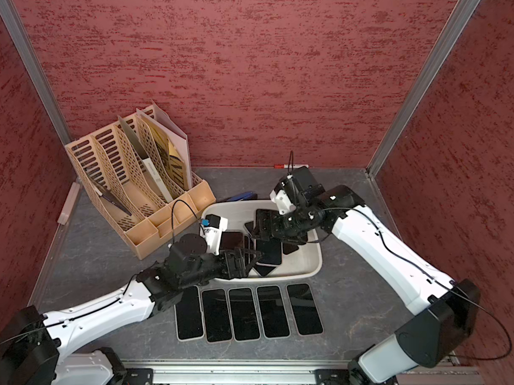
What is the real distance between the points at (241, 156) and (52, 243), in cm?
77.0
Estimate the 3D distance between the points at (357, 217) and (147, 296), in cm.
39.7
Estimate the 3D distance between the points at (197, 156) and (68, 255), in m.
0.589
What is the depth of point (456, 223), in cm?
85.1
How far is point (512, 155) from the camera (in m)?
0.690
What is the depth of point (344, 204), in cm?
54.2
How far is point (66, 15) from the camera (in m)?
0.828
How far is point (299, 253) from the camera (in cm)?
98.8
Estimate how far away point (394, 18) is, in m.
0.838
